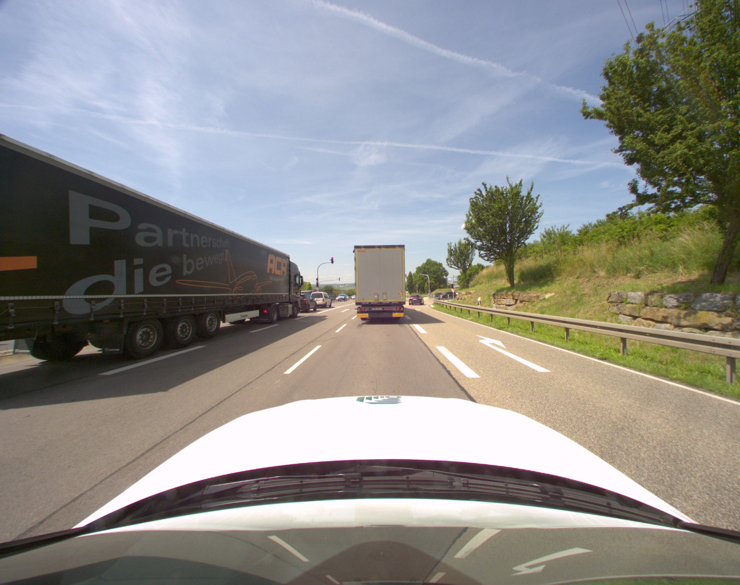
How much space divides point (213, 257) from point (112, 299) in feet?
12.3

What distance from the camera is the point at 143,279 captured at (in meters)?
6.63

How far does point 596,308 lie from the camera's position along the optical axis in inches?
435

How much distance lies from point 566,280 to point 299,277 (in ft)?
54.8

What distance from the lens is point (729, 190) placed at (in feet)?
18.6

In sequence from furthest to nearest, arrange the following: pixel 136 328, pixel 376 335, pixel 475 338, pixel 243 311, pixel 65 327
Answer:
pixel 243 311 > pixel 376 335 > pixel 475 338 > pixel 136 328 > pixel 65 327

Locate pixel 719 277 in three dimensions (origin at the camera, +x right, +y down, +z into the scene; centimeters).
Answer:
(903, -35, 726)

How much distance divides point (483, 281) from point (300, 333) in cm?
2255

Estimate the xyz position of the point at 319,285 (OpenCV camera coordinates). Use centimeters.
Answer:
(-808, -80, 3986)

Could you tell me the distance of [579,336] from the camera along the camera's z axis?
968 centimetres

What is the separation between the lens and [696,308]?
683 cm

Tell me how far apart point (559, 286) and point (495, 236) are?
4.51 metres

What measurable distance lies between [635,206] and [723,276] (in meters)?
2.72

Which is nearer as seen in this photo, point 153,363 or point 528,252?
point 153,363

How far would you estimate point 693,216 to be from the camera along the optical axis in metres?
11.5

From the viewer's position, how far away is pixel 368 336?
10.2 m

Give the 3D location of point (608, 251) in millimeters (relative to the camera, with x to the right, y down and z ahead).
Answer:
(12046, -2014, 14313)

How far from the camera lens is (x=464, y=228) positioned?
60.0ft

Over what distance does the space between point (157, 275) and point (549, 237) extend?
85.0 ft

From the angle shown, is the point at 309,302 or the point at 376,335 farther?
the point at 309,302

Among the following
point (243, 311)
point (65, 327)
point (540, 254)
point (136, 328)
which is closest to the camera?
point (65, 327)

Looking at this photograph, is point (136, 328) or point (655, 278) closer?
point (136, 328)

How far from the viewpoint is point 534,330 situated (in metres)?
10.8
